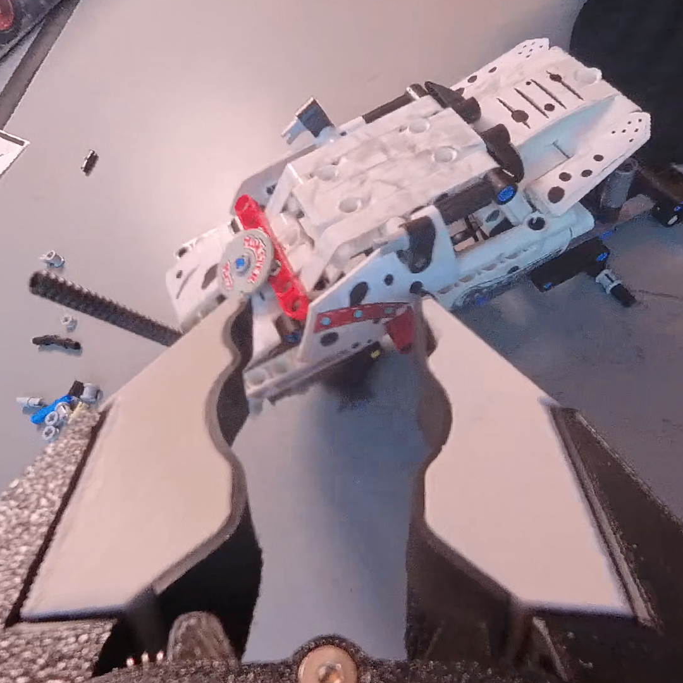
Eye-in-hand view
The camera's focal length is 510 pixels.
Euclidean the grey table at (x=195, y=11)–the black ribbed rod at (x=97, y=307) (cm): 33.8
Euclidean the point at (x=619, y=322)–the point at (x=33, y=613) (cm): 20.6
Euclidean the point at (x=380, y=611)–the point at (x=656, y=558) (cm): 13.5
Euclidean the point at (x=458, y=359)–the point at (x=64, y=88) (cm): 44.3
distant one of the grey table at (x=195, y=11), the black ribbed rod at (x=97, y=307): grey table
